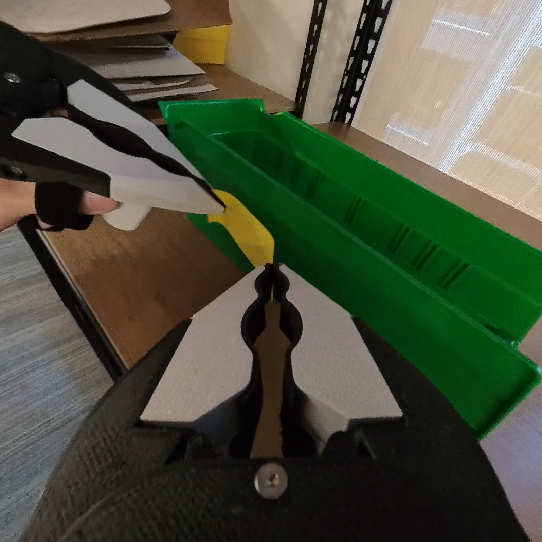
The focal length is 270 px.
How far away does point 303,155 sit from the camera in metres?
0.265

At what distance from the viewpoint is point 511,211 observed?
45.4 centimetres

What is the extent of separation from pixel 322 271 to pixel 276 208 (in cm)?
4.8

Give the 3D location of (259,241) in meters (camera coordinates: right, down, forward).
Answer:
(-0.006, -0.016, 0.161)

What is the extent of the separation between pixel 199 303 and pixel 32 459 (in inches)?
53.70

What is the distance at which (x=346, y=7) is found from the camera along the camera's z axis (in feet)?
1.832

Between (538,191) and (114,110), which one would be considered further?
(538,191)

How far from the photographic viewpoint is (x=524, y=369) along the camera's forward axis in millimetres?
100

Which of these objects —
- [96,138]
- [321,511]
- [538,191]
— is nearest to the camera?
[321,511]

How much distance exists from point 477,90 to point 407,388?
0.584 meters

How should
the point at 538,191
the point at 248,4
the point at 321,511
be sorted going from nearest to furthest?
the point at 321,511 < the point at 538,191 < the point at 248,4

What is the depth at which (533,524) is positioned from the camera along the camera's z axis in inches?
5.66

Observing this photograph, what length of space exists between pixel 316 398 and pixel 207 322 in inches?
1.79

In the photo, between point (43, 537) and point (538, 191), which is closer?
point (43, 537)

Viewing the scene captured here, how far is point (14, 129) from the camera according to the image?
0.429ft

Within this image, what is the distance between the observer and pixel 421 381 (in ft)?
0.231

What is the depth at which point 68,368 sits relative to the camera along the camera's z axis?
4.192 feet

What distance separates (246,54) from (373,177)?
75.5cm

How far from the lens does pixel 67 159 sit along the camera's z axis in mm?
136

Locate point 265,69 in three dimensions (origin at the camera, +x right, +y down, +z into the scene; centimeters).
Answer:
(-1.2, -51.1, 74.3)

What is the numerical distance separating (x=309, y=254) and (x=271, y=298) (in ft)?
0.257

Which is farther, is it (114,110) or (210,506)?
(114,110)

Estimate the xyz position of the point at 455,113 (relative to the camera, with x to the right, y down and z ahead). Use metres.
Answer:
(0.320, -0.269, 0.486)
